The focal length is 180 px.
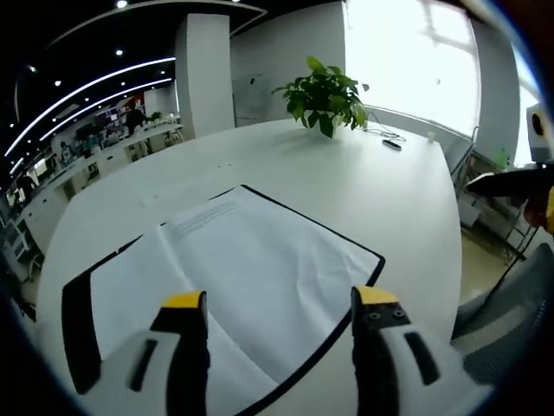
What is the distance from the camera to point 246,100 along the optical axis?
298.4 centimetres

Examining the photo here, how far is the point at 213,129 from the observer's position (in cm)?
254.6

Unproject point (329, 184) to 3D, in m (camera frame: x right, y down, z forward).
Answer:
(0.113, -0.052, 0.395)

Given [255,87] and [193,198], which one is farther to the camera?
[255,87]

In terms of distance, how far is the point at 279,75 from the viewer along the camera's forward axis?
7.759 feet

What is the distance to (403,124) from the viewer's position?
1.596 metres

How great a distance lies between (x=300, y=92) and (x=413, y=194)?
601 mm

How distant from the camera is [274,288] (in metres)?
0.180

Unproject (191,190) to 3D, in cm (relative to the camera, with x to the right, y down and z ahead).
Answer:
(-20.5, -4.1, 39.4)

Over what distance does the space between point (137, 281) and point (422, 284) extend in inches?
15.31

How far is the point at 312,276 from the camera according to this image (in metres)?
0.189

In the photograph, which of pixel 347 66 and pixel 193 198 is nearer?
pixel 193 198

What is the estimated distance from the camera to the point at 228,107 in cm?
257.1

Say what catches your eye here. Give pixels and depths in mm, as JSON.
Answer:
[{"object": "pages", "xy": [252, 252], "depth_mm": 222}, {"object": "plant", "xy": [325, 91], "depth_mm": 613}]

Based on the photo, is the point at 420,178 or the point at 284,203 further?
the point at 420,178

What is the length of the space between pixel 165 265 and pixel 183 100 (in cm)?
292.5

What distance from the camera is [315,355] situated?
4.99 inches

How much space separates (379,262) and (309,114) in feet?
2.085
